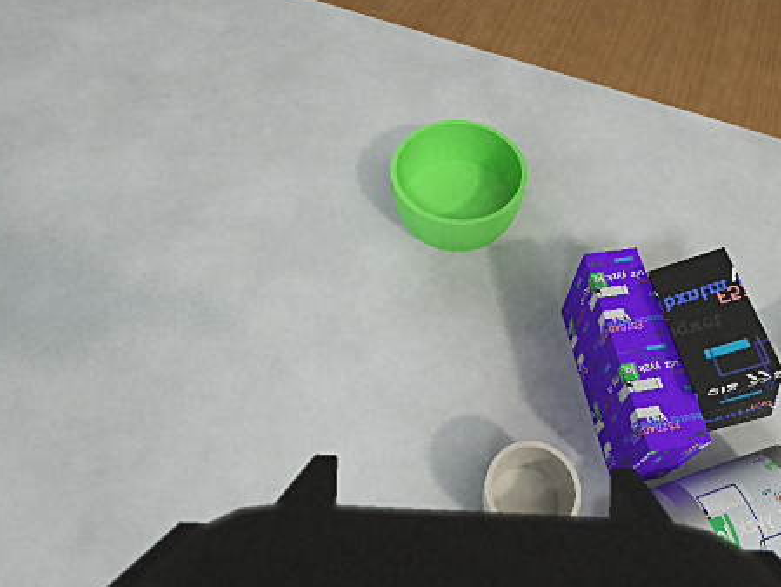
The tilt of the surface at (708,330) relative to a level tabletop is 23 deg.
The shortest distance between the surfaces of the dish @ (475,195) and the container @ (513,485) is 5.6 in.
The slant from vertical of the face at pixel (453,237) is 5 deg.
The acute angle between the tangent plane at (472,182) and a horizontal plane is 0 deg.
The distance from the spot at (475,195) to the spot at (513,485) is 8.2 in.
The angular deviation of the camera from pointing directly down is 30 deg.
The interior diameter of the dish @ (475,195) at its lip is 3.4 in.
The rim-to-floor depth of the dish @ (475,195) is 1.4 in.
